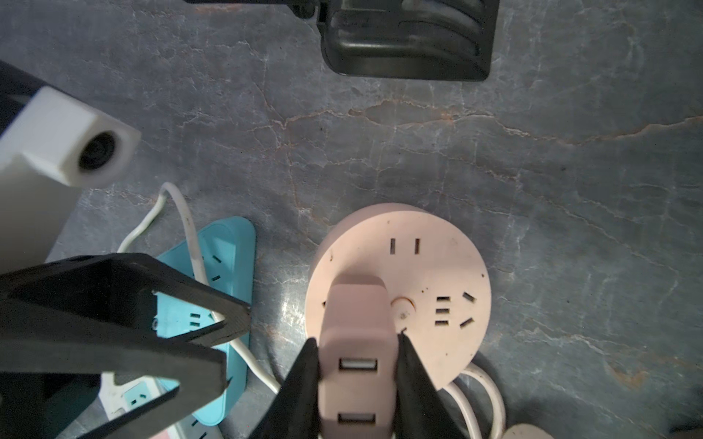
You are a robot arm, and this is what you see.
> From where the camera stands, is the spot at pixel (591, 254) or the spot at pixel (222, 355) closer?
spot at pixel (222, 355)
> The spot at pixel (238, 222) and the spot at pixel (487, 147): which is further from the camera?
spot at pixel (238, 222)
> Quick check: how far is the spot at pixel (460, 123) from the spot at pixel (547, 377) (inches)?
6.4
> distance from camera to the spot at pixel (547, 377) (inches)?
6.2
